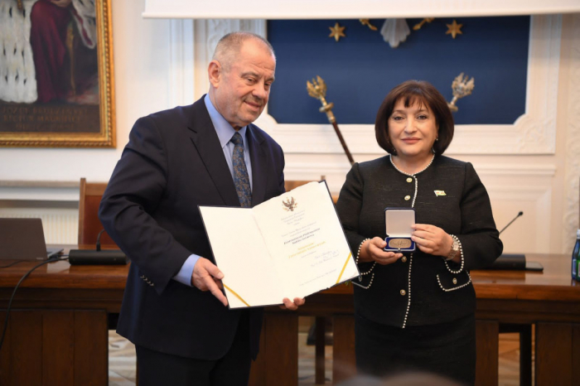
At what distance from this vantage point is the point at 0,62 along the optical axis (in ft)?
15.0

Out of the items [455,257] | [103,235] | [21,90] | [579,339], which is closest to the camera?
[455,257]

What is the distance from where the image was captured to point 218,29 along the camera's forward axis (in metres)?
4.41

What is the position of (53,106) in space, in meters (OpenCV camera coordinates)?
(-2.04, -0.75, 4.62)

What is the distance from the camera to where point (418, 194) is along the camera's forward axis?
1.75 meters

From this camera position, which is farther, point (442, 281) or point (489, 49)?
point (489, 49)

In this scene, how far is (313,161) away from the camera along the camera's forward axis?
175 inches

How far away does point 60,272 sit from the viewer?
229cm

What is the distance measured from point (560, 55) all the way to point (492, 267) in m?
2.60

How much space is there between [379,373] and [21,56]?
4196 millimetres

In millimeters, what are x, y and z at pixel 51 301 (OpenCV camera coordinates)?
(-1009, 458, 2273)

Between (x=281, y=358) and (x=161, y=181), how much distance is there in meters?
1.10

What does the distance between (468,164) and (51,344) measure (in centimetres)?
182

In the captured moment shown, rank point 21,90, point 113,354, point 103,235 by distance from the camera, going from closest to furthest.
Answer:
point 103,235 < point 113,354 < point 21,90

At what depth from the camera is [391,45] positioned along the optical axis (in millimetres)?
4332

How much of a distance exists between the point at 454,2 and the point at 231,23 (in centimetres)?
175

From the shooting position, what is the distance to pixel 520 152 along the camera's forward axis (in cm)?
427

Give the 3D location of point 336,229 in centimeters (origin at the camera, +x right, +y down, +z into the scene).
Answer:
(14, 11, 163)

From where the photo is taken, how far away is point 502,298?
2.12 m

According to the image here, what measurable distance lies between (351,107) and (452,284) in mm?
2898

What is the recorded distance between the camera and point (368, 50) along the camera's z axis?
438cm

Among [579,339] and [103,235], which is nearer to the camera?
[579,339]
